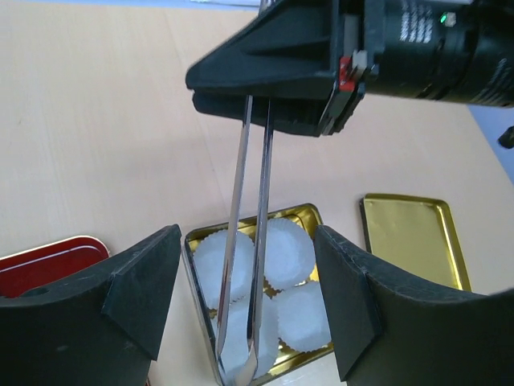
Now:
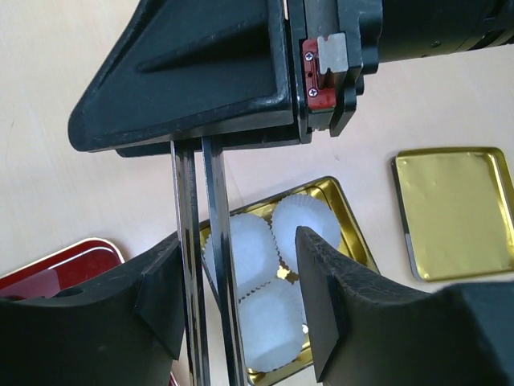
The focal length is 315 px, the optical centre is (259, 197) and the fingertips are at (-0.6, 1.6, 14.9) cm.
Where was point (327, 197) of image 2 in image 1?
[305, 225]
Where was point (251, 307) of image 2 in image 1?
[229, 319]
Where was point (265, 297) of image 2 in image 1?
[243, 311]
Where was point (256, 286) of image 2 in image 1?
[233, 299]
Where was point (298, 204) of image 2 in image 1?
[279, 228]
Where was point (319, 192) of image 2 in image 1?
[297, 220]
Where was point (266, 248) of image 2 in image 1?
[247, 264]
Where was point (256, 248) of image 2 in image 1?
[238, 263]
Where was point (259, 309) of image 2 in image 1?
[236, 321]
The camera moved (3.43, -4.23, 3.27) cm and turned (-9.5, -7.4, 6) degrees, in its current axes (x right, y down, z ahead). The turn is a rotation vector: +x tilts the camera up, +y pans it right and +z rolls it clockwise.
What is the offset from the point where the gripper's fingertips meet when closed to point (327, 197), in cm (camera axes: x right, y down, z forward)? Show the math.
Same point in image 1: (305, 225)
Lens distortion: small
With the camera's turn undone = (305, 225) rotated by (9.5, 7.4, -6) degrees = (348, 165)
Parallax in y = 165 − 197 = -32 px
Pixels from centre = 165 − 197 = -32 px
Depth = (focal length × move down − pixels from centre × move ahead) / parallax = (315 × (-4.23) − (-32) × 3.27) / (-32) = (-1332.45 − (-104.64)) / (-32) = -1227.81 / (-32) = 38.4 cm
Right of the camera = (x − centre x) × depth / focal length = (327 − 259) × 38.4 / 315 = 8.3 cm
Down from the camera = (y − centre y) × depth / focal length = (197 − 197) × 38.4 / 315 = 0.0 cm
From the fingertips = (right, down, depth) − fingertips = (8.3, 0.0, 38.4) − (-0.6, 1.6, 14.9) = (8.9, -1.6, 23.5) cm
Between the fingers? no
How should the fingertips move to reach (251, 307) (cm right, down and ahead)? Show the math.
Same point in image 1: (229, 319)
Lens distortion: small
With the camera's turn undone = (229, 319) rotated by (9.5, 7.4, -6) degrees = (280, 262)
Parallax in y = 262 − 307 = -45 px
Pixels from centre = 262 − 197 = 65 px
Depth = (focal length × move down − pixels from centre × move ahead) / parallax = (315 × (-4.23) − 65 × 3.27) / (-45) = (-1332.45 − 212.55) / (-45) = -1545 / (-45) = 34.3 cm
Right of the camera = (x − centre x) × depth / focal length = (251 − 259) × 34.3 / 315 = -0.9 cm
Down from the camera = (y − centre y) × depth / focal length = (307 − 197) × 34.3 / 315 = 12.0 cm
From the fingertips = (right, down, depth) − fingertips = (-0.9, 12.0, 34.3) − (-0.6, 1.6, 14.9) = (-0.3, 10.4, 19.4) cm
Between the fingers? no
